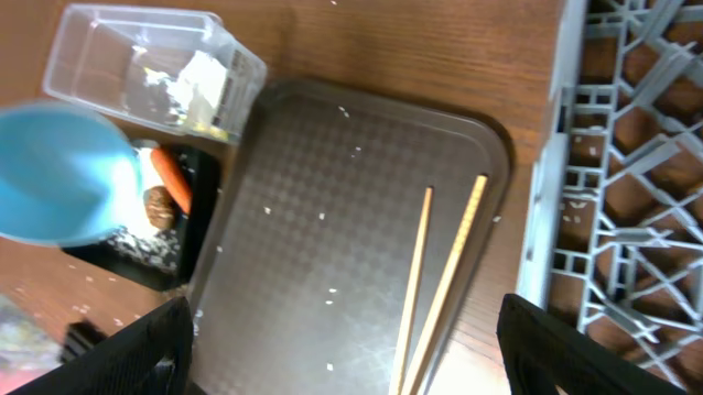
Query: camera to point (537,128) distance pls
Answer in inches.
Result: 12.3 in from the camera.
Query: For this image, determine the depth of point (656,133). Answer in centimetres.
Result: Approximately 27.1 cm.
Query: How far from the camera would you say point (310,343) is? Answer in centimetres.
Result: It's 38.0 cm away.
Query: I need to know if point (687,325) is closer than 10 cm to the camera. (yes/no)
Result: No
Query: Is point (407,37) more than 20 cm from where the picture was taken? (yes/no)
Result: Yes
